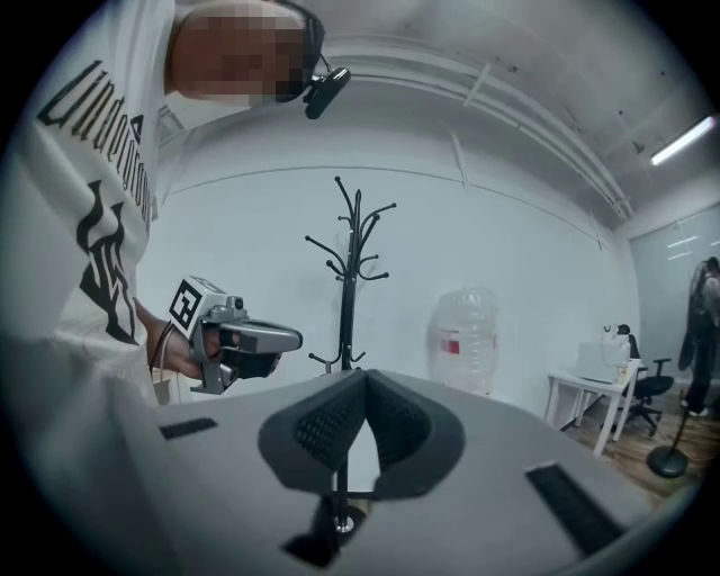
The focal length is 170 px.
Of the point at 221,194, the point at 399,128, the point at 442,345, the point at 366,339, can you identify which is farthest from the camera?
the point at 399,128

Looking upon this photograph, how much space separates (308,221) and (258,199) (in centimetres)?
41.7

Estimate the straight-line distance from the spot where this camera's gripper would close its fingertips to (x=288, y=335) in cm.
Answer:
13.1

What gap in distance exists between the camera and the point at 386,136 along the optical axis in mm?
1066

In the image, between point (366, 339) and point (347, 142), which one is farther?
point (347, 142)

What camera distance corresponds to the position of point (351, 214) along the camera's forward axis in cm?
65.4

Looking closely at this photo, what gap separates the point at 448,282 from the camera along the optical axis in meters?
0.89

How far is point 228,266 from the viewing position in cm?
85.6

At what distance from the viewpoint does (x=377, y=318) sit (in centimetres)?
84.3

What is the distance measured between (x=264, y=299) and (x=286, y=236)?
14.61 inches

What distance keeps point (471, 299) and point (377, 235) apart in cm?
57.6

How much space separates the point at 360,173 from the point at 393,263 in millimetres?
645

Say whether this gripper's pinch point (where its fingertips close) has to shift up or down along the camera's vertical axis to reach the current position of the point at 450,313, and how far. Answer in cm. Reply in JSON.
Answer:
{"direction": "down", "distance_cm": 6.5}

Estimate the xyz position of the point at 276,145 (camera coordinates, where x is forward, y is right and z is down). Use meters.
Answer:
(1.025, -0.684, -1.103)

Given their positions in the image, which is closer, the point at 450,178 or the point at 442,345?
the point at 442,345

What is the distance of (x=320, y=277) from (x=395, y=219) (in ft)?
1.76

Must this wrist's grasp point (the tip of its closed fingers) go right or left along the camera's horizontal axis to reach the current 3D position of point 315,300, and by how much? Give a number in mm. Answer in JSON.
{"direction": "left", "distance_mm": 236}

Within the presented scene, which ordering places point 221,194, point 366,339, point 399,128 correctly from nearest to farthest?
point 366,339, point 221,194, point 399,128

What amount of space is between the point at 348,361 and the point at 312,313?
35.2 centimetres

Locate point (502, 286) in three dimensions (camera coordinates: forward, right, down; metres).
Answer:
(0.903, 0.887, 0.006)

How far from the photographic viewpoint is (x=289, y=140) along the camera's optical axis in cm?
103.6

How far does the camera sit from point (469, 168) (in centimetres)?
105.2

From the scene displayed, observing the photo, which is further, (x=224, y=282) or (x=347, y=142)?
(x=347, y=142)

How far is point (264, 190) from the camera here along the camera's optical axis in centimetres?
94.8

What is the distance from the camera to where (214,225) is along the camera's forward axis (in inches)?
35.30

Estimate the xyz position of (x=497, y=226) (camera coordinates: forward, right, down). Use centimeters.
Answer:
(97.3, 94.8, -41.4)

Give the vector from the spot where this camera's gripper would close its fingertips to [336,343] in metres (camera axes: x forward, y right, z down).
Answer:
(0.708, -0.123, 0.238)
